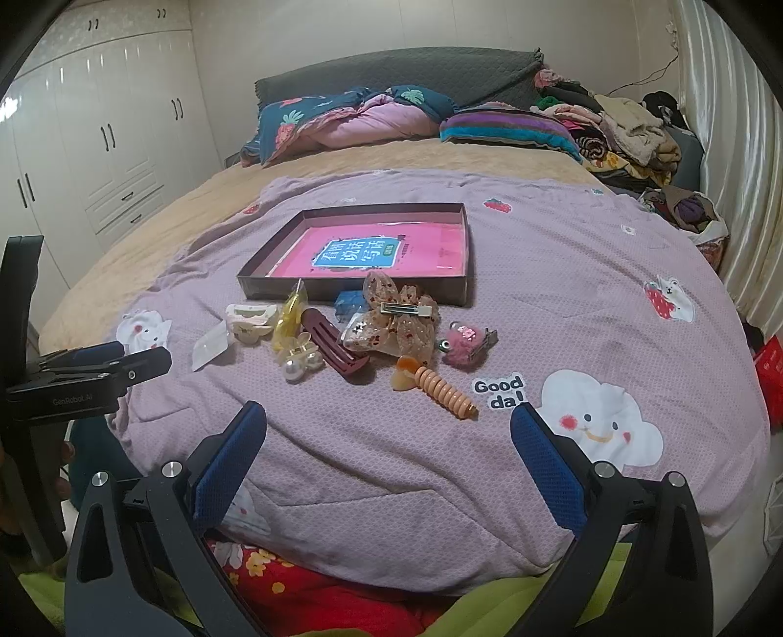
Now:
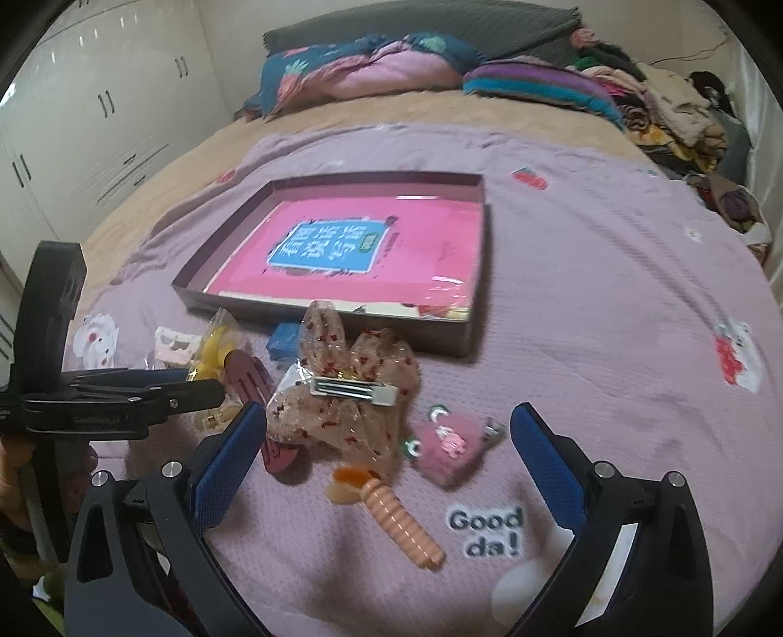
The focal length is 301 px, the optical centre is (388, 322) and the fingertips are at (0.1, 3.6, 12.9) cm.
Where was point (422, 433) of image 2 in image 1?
[448, 336]
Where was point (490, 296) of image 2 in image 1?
[475, 274]
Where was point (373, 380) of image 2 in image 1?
[416, 304]
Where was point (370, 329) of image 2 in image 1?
[408, 284]
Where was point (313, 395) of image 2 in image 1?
[382, 313]
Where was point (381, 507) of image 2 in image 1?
[430, 381]
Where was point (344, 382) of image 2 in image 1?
[400, 305]
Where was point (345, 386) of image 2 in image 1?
[401, 307]
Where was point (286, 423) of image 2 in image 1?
[363, 334]
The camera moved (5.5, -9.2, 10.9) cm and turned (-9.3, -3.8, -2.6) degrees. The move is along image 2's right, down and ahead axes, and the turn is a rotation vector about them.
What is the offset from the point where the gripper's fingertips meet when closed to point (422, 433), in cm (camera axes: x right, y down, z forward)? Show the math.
In image 1: (448, 336)
Lens distortion: small
Without the rotation = (448, 336) rotated by (9.3, 3.8, 2.6) degrees = (470, 290)
Shift in y = 290 − 433 = -143 px
Pixels from centre = 290 − 322 = -32 px
Depth = (focal length × move down − pixels from centre × move ahead) ÷ shift = (301 × (-9.2) − (-32) × 10.9) ÷ (-143) = (-2769.2 − (-348.8)) ÷ (-143) = -2420.4 ÷ (-143) = 16.9 cm
Right of the camera ≈ 2.0 cm
Down from the camera ≈ 6.6 cm
Offset = (right, down, depth) − fingertips = (2.0, 6.6, 16.9) − (0.1, 3.6, 12.9) = (1.9, 3.0, 4.0) cm
Between the fingers? no
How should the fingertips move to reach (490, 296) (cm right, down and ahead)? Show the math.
In image 1: (475, 274)
Lens distortion: small
Without the rotation = (475, 274) rotated by (9.3, 3.8, 2.6) degrees = (504, 225)
Shift in y = 225 − 296 = -71 px
Pixels from centre = 225 − 322 = -97 px
Depth = (focal length × move down − pixels from centre × move ahead) ÷ shift = (301 × (-9.2) − (-97) × 10.9) ÷ (-71) = (-2769.2 − (-1057.3)) ÷ (-71) = -1711.9 ÷ (-71) = 24.1 cm
Right of the camera ≈ 8.5 cm
Down from the camera ≈ -2.1 cm
Offset = (right, down, depth) − fingertips = (8.5, -2.1, 24.1) − (0.1, 3.6, 12.9) = (8.4, -5.7, 11.2) cm
Between the fingers? no
